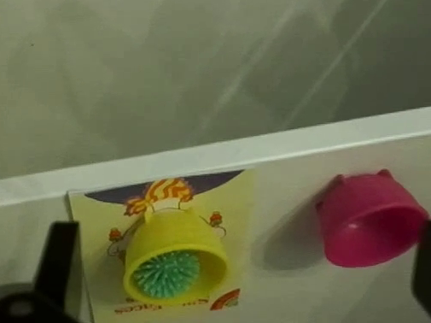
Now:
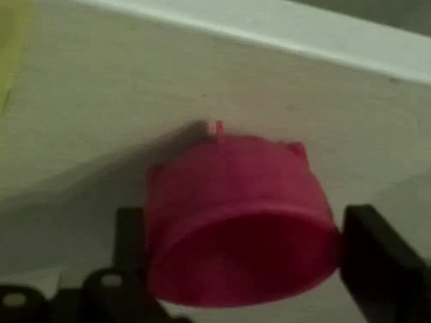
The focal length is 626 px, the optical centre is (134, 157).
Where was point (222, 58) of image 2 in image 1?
[337, 157]
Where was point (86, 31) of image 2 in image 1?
[277, 169]
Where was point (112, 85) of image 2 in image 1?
[293, 184]
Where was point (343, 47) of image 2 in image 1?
[391, 131]
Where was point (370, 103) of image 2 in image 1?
[417, 148]
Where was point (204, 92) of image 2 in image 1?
[335, 172]
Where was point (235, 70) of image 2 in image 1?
[346, 159]
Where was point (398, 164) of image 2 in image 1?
out of view
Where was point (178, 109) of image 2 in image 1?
[326, 183]
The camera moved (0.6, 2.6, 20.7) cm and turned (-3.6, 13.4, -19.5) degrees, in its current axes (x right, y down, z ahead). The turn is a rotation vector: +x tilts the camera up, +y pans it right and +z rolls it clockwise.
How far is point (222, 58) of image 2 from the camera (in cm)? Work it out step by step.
Match in image 1: (337, 157)
Lens distortion: small
Without the rotation = (337, 157) rotated by (3.6, -13.4, 19.5) degrees = (182, 160)
Shift in y = 160 − 58 = 102 px
Pixels from centre = 160 − 157 = 3 px
Depth = (focal length × move down − pixels from centre × move ahead) ÷ shift = (626 × 2.6 − 3 × 20.7) ÷ 102 = (1627.6 − 62.1) ÷ 102 = 1565.5 ÷ 102 = 15.3 cm
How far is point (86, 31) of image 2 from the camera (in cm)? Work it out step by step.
Match in image 1: (277, 169)
Lens distortion: small
Without the rotation = (277, 169) rotated by (3.6, -13.4, 19.5) degrees = (126, 152)
Shift in y = 152 − 31 = 121 px
Pixels from centre = 152 − 157 = -5 px
Depth = (focal length × move down − pixels from centre × move ahead) ÷ shift = (626 × 2.6 − (-5) × 20.7) ÷ 121 = (1627.6 − (-103.5)) ÷ 121 = 1731.1 ÷ 121 = 14.3 cm
